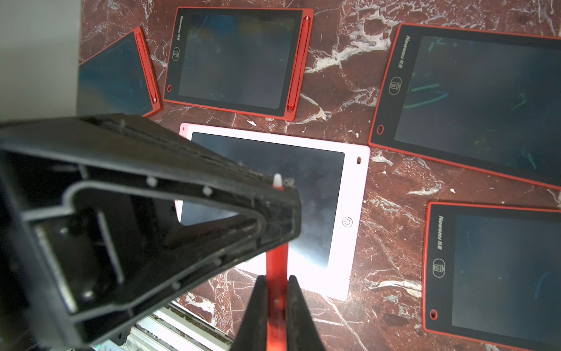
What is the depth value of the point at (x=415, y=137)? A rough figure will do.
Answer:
9in
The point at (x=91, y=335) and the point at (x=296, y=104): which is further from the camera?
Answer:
The point at (x=296, y=104)
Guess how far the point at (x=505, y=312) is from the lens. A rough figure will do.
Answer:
9in
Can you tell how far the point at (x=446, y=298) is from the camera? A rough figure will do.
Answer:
9in
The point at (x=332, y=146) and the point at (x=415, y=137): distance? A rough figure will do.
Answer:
4in
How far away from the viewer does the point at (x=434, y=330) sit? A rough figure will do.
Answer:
9in
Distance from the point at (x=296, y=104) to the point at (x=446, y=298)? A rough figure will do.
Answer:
11in
